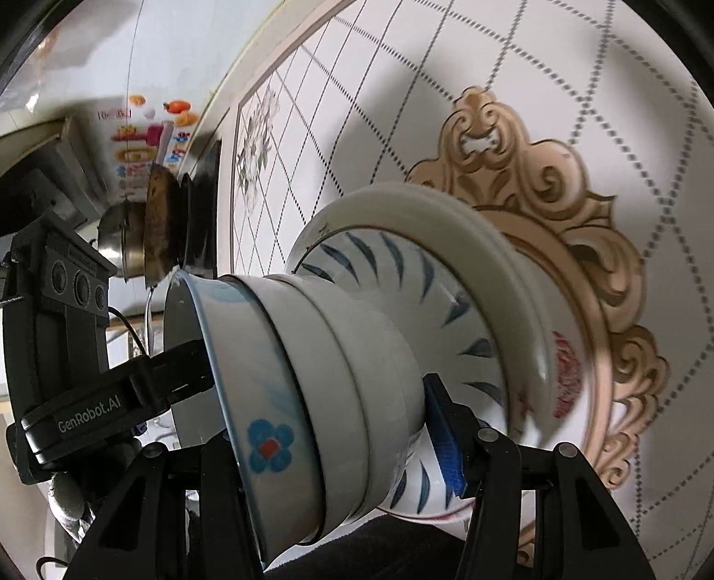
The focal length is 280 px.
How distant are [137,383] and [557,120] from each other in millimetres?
211

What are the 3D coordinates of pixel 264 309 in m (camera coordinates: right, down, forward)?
(-0.027, 0.005, 0.080)

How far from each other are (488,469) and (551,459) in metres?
0.026

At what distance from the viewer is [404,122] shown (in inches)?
6.40

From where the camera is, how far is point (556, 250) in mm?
104

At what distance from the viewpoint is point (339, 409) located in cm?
7.1

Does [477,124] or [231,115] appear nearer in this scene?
[477,124]

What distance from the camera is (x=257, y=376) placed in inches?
2.54

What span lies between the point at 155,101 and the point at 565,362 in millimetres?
686

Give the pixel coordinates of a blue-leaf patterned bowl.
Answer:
(435, 311)

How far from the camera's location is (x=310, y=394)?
0.069m

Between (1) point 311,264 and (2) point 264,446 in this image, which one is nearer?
(2) point 264,446

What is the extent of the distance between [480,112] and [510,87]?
0.98 inches

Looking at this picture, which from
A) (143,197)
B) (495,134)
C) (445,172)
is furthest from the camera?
(143,197)

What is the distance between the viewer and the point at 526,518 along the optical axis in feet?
0.335

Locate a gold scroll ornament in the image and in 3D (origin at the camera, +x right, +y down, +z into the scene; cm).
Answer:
(522,155), at (8.1, -6.8, 11.1)

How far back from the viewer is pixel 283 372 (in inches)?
2.73

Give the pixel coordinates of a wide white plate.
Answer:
[453, 214]

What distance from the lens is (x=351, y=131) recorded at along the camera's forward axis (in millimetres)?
198

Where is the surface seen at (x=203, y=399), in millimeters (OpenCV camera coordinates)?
(-85, 59, 132)
